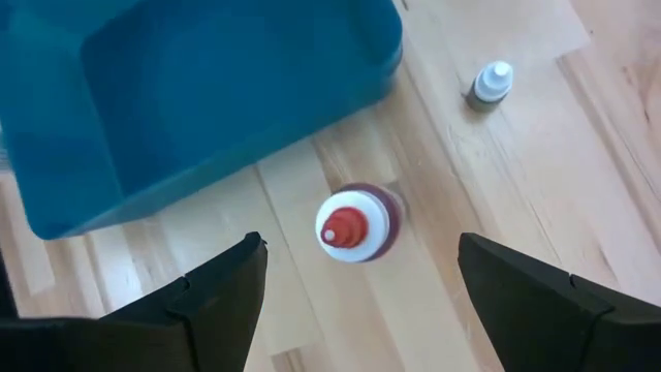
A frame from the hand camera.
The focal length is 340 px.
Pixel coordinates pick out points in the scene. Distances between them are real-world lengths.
dist the spot at (x=310, y=100) to the spot at (x=553, y=119):
0.15 metres
the spot at (x=553, y=119) z-depth:
0.19 metres
which nearer the spot at (x=597, y=14) vs the spot at (x=209, y=225):
the spot at (x=597, y=14)
camera range to the spot at (x=485, y=343):
0.20 metres
spatial distance the spot at (x=245, y=175) to the spot at (x=597, y=14):
0.24 metres
the spot at (x=302, y=42) camera range:
0.24 metres
